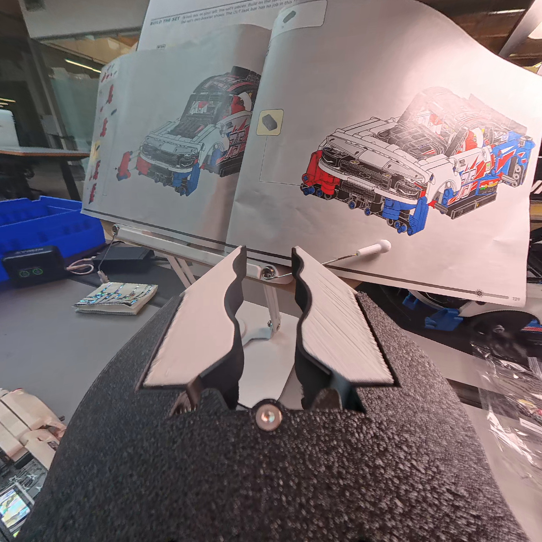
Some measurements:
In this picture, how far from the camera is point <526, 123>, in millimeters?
It's about 185 millimeters away.

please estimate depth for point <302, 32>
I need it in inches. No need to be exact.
Depth: 7 inches.

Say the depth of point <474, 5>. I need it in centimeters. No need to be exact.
Its depth is about 250 centimeters.

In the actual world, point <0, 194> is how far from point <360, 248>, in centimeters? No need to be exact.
401 centimeters

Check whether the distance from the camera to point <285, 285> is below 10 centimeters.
Nope.

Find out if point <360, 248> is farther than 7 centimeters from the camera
Yep.

